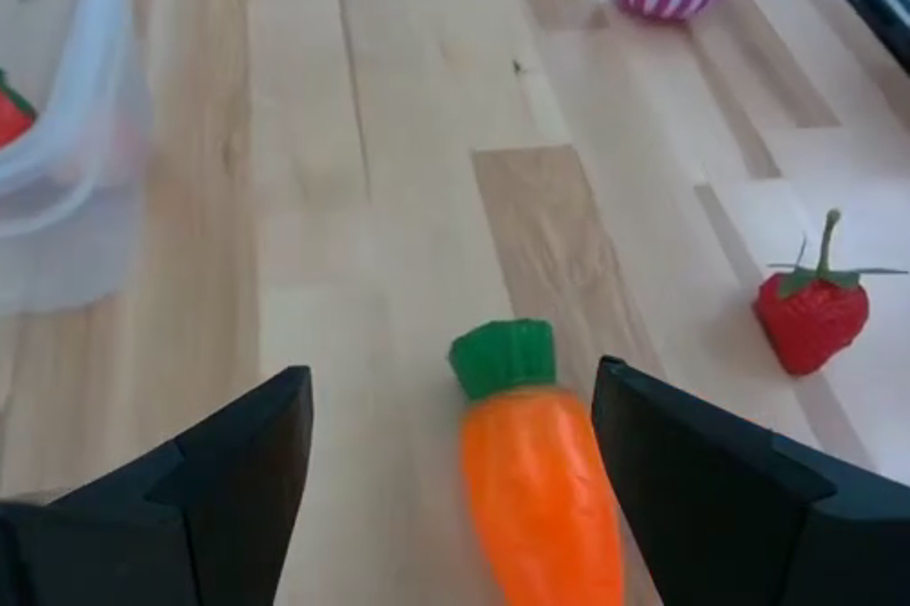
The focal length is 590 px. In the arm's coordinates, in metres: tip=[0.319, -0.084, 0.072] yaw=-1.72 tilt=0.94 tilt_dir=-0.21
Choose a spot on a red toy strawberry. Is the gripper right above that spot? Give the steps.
Red toy strawberry: at (813, 299)
Where the gripper would land: (407, 496)
Offset right in the image ≈ 0.129 m
Offset up in the image ≈ 0.056 m
Image right, in the arm's axes = (cos(yaw), sin(yaw)) = (cos(-1.72), sin(-1.72)) = (-0.149, -0.989)
Image up, in the arm's axes = (-sin(yaw), cos(yaw)) = (0.989, -0.149)
Move = offset right · image right + offset up · image up = 0.129 · (-0.149, -0.989) + 0.056 · (0.989, -0.149) = (0.036, -0.136) m
Goal = tip + move = (0.319, -0.084) + (0.036, -0.136) = (0.355, -0.220) m
Length of the move = √(0.036² + (-0.136)²) = 0.141 m
Lined up (within 0.02 m)? 0.141 ≥ 0.02, so no
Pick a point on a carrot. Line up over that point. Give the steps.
Carrot: at (543, 507)
Where the gripper would land: (407, 496)
Offset right in the image ≈ 0.031 m
Offset up in the image ≈ -0.011 m
Image right, in the arm's axes = (cos(yaw), sin(yaw)) = (cos(-1.72), sin(-1.72)) = (-0.149, -0.989)
Image up, in the arm's axes = (-sin(yaw), cos(yaw)) = (0.989, -0.149)
Move = offset right · image right + offset up · image up = 0.031 · (-0.149, -0.989) + (-0.011) · (0.989, -0.149) = (-0.015, -0.029) m
Goal = tip + move = (0.319, -0.084) + (-0.015, -0.029) = (0.304, -0.113) m
Length of the move = √((-0.015)² + (-0.029)²) = 0.033 m
Lined up before moving (within 0.02 m)? 0.033 ≥ 0.02, so no
